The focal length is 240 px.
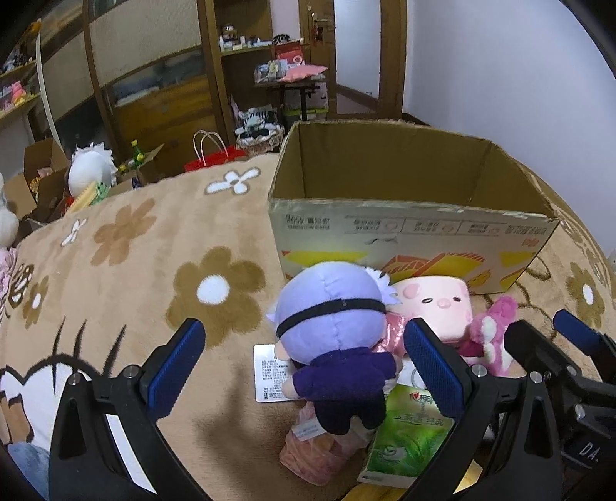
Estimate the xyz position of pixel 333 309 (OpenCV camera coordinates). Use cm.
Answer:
(1.5, 3.0, 12.0)

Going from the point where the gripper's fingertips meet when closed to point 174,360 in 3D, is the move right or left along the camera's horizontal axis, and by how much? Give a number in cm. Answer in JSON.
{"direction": "left", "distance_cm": 4.8}

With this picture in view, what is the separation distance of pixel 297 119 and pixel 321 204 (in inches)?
56.47

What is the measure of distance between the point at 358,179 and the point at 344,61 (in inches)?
75.03

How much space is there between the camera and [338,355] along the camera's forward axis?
11.4 cm

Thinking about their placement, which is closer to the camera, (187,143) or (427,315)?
(427,315)

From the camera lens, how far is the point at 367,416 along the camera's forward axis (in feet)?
0.340

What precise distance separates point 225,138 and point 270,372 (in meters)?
1.313

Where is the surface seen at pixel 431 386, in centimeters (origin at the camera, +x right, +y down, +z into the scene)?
(5.0, 5.3, 7.3)

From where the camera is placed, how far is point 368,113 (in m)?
1.827

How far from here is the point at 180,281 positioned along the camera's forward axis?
0.238 metres

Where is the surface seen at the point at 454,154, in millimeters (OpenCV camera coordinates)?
(179, -116, 227)

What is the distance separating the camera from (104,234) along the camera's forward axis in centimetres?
31.3

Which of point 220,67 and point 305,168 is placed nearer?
point 305,168

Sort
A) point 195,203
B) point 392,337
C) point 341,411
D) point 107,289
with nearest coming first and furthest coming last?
1. point 341,411
2. point 392,337
3. point 107,289
4. point 195,203

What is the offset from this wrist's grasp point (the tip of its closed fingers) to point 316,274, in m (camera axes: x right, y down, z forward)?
(0.007, -0.022, 0.008)

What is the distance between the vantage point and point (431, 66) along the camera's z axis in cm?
125.0

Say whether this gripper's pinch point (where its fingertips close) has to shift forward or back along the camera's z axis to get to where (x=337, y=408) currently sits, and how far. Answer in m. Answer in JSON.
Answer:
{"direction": "back", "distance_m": 0.028}

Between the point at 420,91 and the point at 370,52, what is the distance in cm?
54.3

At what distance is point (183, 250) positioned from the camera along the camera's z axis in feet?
0.885

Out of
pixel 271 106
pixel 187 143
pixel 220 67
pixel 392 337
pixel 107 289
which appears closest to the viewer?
pixel 392 337

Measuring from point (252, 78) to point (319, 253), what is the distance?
4.809 feet

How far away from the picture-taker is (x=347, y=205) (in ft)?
0.422

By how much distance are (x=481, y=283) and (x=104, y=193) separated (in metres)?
0.945

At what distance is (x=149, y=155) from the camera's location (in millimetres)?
872

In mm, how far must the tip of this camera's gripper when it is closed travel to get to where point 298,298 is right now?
9

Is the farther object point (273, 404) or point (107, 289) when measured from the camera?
point (107, 289)
